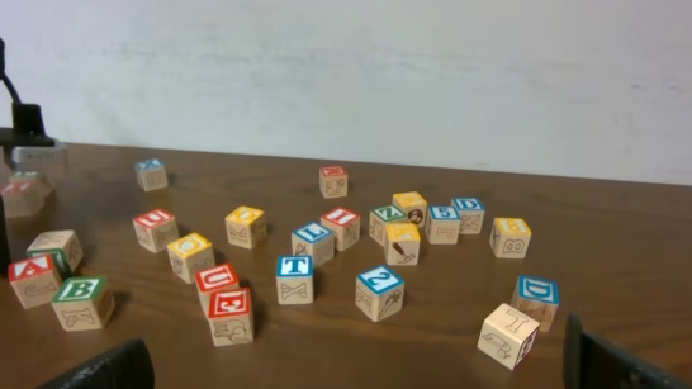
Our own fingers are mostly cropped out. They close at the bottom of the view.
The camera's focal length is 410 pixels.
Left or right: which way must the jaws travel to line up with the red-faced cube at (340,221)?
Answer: Left
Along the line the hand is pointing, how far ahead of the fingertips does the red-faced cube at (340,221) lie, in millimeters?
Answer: Around 308 mm
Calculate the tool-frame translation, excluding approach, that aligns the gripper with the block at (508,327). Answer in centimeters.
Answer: Right by 11.1 cm, down by 12.0 cm
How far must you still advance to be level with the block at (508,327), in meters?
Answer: Around 0.170 m
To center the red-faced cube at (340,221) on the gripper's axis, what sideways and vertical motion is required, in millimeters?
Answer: Left by 17 mm, down by 96 mm
